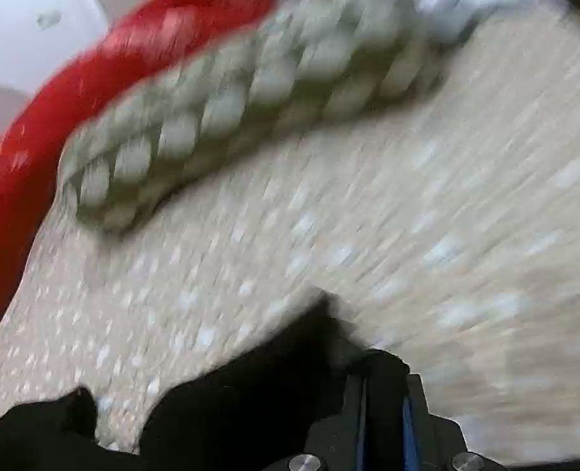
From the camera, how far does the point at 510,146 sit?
226 mm

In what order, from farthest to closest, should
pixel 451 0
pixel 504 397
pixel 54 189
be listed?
pixel 54 189, pixel 451 0, pixel 504 397

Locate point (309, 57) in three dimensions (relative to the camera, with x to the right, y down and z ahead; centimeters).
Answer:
(1.0, -14.3, 29.2)

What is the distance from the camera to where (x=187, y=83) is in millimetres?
355

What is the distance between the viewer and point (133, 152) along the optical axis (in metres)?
0.344

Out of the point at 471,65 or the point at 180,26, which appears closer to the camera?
the point at 471,65

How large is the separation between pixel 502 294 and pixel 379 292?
0.062 metres

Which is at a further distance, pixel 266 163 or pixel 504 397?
pixel 266 163

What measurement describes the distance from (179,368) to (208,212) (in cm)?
15.2

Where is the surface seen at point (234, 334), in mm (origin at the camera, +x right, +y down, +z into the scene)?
(-34, 56, 222)

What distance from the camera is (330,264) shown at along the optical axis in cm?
22.5

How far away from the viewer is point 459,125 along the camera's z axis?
272mm

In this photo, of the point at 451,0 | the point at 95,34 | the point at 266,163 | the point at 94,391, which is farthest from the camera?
the point at 95,34

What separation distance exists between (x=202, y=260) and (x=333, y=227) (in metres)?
0.107

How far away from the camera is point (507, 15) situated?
432 millimetres

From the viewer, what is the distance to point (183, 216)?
358 millimetres

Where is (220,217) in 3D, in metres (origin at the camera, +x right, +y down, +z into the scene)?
(-0.058, -0.015, 0.324)

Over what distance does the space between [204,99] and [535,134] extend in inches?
10.42

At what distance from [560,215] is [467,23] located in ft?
1.151

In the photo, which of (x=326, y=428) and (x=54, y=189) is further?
(x=54, y=189)

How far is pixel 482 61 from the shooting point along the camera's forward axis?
1.137ft

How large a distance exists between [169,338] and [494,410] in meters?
0.202

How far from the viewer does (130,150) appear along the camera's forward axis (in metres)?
0.344
